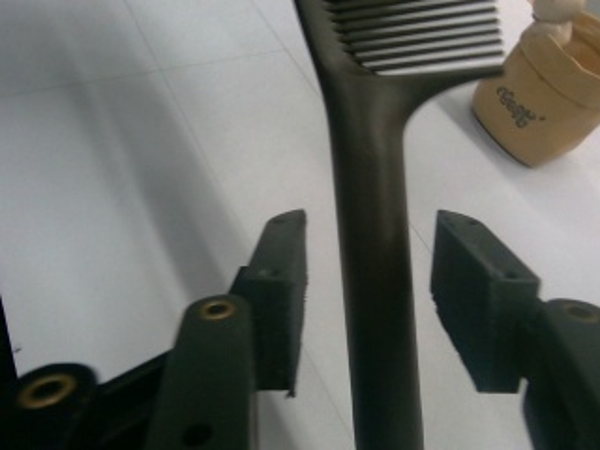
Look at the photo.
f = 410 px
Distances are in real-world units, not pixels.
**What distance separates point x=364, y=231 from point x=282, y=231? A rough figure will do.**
About 2 cm, straight-line.

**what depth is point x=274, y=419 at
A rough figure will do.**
Roughly 18 cm from the viewpoint.

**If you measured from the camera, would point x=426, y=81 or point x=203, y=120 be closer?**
Point x=426, y=81 is in front.

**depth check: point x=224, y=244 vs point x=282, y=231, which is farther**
That would be point x=224, y=244.

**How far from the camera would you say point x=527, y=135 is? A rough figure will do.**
26 cm, roughly.

